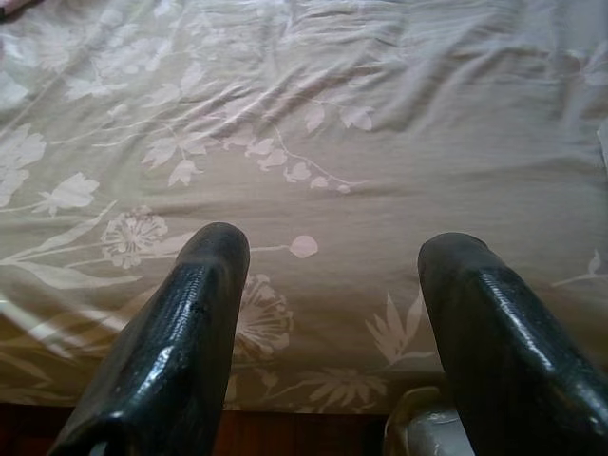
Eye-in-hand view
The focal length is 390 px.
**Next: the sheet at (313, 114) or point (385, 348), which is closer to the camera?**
Point (385, 348).

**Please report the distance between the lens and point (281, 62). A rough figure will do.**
Approximately 43 cm.

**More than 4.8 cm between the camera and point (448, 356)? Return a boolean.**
True

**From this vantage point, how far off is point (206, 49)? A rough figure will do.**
Approximately 45 cm.

